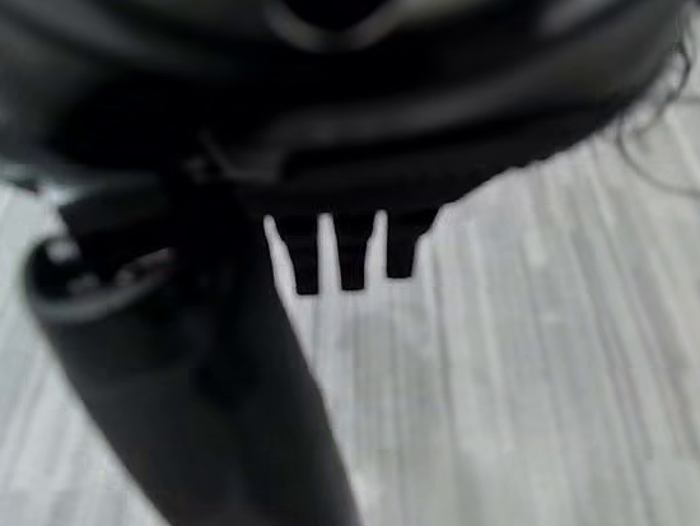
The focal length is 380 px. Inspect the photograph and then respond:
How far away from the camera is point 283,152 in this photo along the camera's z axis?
59mm

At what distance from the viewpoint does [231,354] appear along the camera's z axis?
7.9 cm

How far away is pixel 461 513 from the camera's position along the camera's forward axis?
585mm

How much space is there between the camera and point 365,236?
4.72 inches

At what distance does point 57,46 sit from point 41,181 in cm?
2.2

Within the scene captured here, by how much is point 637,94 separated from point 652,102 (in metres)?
1.352

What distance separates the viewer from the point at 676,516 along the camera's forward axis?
593 millimetres

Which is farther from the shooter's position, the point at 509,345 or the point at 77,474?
the point at 509,345

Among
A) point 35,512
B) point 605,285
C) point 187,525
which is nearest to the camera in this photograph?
point 187,525

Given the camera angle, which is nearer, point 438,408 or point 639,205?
point 438,408

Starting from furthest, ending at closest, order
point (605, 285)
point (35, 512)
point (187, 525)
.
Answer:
point (605, 285) → point (35, 512) → point (187, 525)

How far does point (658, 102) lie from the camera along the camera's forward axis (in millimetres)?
1078

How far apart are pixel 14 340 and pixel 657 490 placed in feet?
3.679

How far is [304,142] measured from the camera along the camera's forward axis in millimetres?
58

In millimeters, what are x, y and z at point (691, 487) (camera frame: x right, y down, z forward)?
(567, 372, 614)

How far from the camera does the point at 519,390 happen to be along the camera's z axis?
0.680m

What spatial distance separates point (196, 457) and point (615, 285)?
916mm

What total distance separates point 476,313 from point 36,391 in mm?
789

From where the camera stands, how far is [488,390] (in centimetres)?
67.8

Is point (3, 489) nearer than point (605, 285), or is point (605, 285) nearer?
point (3, 489)

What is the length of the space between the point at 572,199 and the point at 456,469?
65.3cm

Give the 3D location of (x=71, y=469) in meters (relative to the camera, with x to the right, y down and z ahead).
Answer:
(-0.432, 0.320, 0.582)

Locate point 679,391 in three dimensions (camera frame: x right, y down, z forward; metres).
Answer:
(0.602, 0.236, 0.691)
